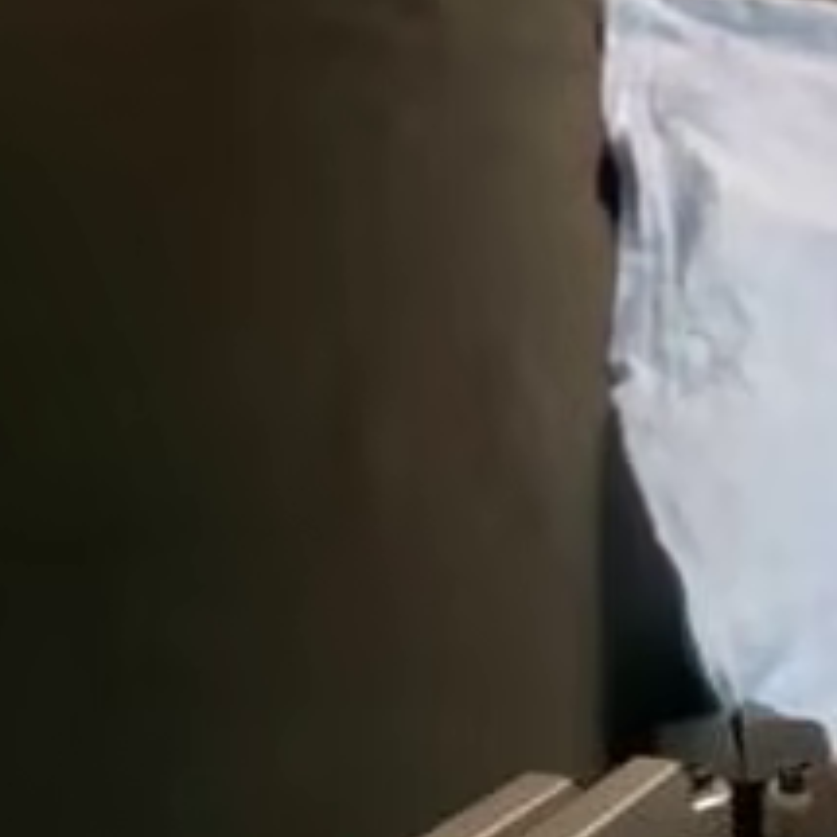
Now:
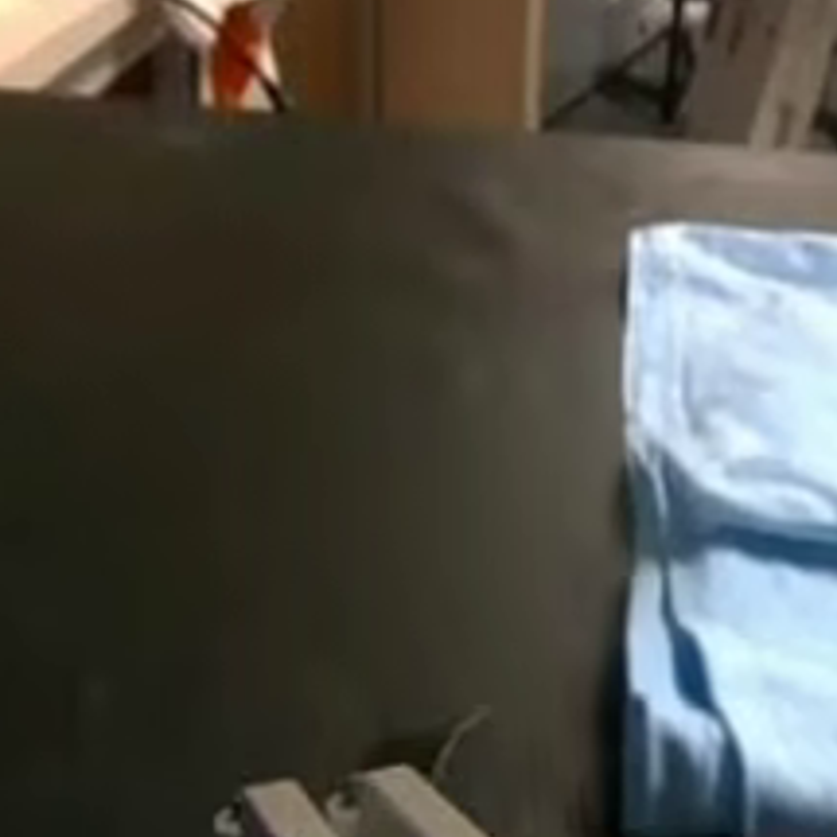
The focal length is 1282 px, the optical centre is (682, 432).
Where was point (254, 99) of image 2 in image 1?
out of view
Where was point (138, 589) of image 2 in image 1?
[146, 271]
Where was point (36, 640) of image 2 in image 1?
[72, 303]
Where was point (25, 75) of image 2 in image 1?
out of view
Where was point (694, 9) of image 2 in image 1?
out of view
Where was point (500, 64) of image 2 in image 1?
out of view
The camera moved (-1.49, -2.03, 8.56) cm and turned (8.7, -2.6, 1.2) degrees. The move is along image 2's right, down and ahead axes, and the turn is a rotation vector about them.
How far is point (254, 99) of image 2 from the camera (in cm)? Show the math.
Match in image 1: out of view, so can't triangulate
Depth ≈ 110.1 cm
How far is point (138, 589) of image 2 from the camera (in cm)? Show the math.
Match in image 1: (146, 271)
Lens distortion: small
Corrected for the turn = (146, 271) rotated by (-8.7, 2.6, -1.2) degrees = (215, 478)
Shift in y = 478 − 589 = -111 px
Pixels from centre = 478 − 432 = 46 px
Depth = (focal length × move down − pixels from centre × move ahead) / shift = (1282 × (-2.03) − 46 × 8.56) / (-111) = (-2602.46 − 393.76) / (-111) = -2996.22 / (-111) = 27.0 cm
